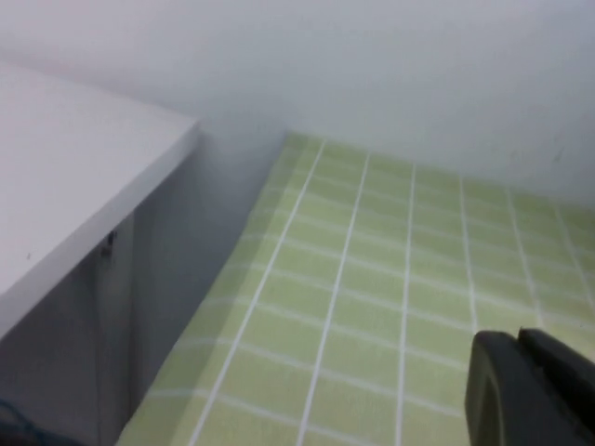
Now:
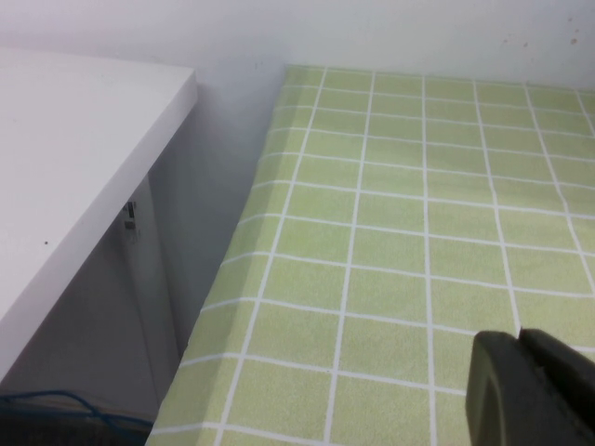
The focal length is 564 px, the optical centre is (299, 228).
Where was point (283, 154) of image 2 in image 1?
[274, 212]
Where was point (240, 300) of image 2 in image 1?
[217, 341]
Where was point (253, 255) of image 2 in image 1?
[234, 300]
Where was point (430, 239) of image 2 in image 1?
[408, 314]
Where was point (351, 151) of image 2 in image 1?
[341, 221]
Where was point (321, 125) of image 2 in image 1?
[314, 192]
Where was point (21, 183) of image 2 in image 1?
[13, 194]
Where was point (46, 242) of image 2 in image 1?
[28, 255]
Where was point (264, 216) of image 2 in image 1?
[250, 265]
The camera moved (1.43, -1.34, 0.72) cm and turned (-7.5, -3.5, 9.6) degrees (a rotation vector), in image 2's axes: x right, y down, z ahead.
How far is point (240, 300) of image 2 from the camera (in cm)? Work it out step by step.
In image 1: (217, 341)
Lens distortion: small
With the camera's turn undone = (217, 341) rotated by (7.5, 3.5, -9.6) degrees = (266, 274)
Parallax in x = 266 - 240 = 26 px
Pixels from centre = 266 - 299 = -33 px
Depth = (focal length * move right - pixels from centre * move ahead) / parallax = (564 * 1.43 - (-33) * 0.72) / 26 = (806.52 - (-23.76)) / 26 = 830.28 / 26 = 31.9 cm
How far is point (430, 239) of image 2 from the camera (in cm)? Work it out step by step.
In image 1: (408, 314)
Lens distortion: small
With the camera's turn undone = (408, 314) rotated by (7.5, 3.5, -9.6) degrees = (450, 218)
Parallax in y = 218 - 239 = -21 px
Pixels from centre = 218 - 228 = -10 px
Depth = (focal length * move down - pixels from centre * move ahead) / parallax = (564 * (-1.34) - (-10) * 0.72) / (-21) = (-755.76 - (-7.2)) / (-21) = -748.56 / (-21) = 35.6 cm
